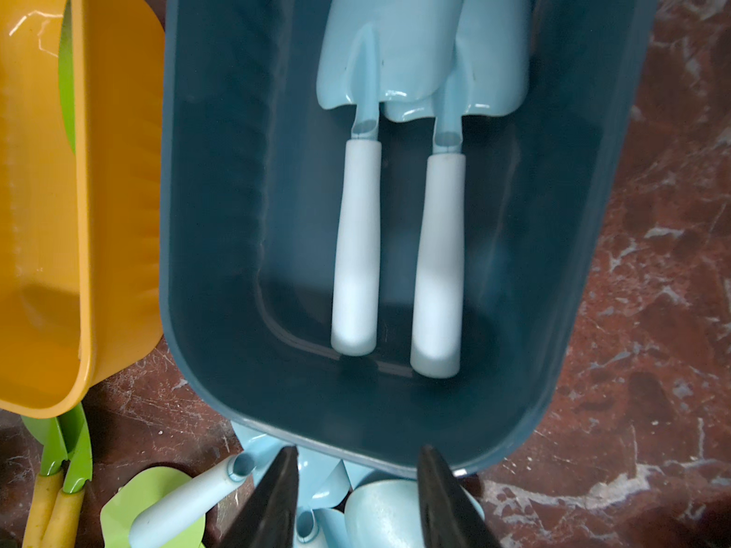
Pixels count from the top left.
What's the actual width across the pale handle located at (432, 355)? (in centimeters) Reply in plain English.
Close to 2.2 centimeters.
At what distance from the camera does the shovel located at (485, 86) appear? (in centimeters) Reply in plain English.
13.6 centimeters, roughly.
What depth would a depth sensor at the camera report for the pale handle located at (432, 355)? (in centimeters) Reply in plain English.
About 15.7 centimeters from the camera.
